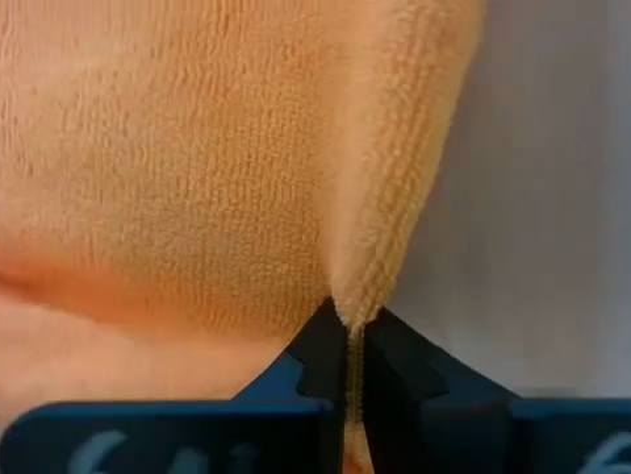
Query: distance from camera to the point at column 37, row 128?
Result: about 12.2cm
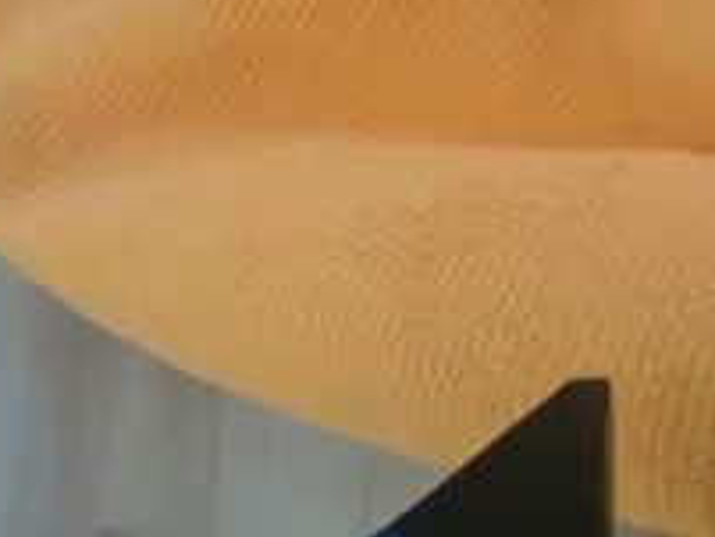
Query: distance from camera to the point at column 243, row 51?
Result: about 18.3cm
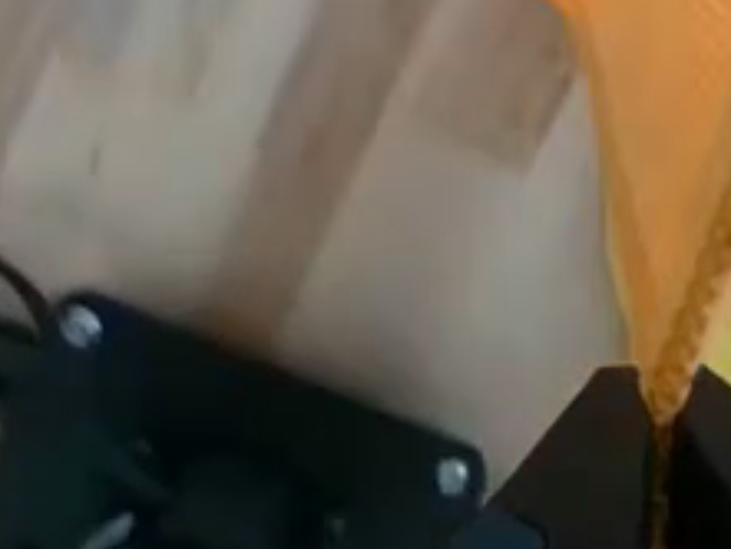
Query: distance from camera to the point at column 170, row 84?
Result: about 30.1cm
